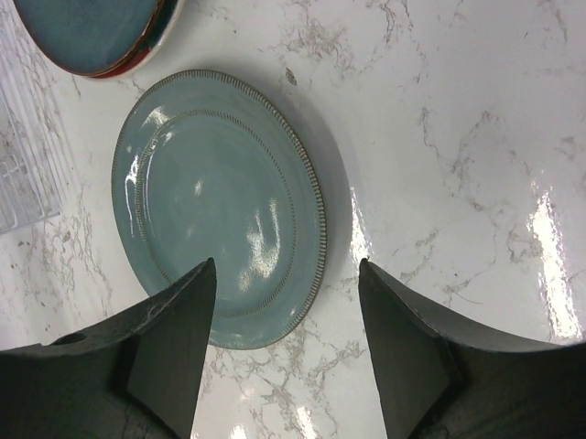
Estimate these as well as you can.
**Are my finger tips less than 31cm off from the red plate at pixel (125, 67)? Return JSON.**
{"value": true}

